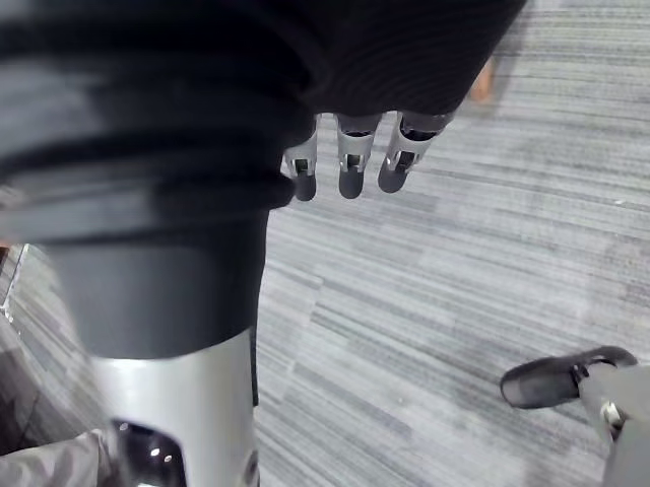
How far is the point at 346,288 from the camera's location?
2.132ft

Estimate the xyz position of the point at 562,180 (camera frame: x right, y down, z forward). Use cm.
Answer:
(40.9, -12.7, 50.6)

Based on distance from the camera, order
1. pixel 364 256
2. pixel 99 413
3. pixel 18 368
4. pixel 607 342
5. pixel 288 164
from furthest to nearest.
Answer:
1. pixel 18 368
2. pixel 99 413
3. pixel 364 256
4. pixel 607 342
5. pixel 288 164

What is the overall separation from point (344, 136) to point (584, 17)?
2.317ft

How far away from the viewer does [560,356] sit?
470mm

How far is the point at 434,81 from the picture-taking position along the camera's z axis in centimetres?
7.8

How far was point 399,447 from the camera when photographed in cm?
54.9

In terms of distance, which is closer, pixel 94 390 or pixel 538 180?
pixel 538 180

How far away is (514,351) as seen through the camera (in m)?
0.497

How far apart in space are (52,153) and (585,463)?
66.4 centimetres

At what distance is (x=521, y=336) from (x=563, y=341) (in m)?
0.055

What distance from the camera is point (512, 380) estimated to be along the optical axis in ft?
1.605

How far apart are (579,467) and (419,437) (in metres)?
0.228

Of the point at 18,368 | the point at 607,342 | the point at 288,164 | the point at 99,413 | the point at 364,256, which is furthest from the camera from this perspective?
the point at 18,368

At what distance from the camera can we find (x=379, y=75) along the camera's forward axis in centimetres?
7.1

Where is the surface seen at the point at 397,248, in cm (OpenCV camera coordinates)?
(16.2, -1.5, 61.4)

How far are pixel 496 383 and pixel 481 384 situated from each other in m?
0.021

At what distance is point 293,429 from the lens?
0.651 meters

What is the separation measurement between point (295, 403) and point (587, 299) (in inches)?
22.19

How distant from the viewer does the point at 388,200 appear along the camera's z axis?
638 mm

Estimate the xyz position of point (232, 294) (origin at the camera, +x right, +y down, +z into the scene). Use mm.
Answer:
(-17, 8, 61)

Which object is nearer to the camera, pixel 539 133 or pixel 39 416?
pixel 539 133
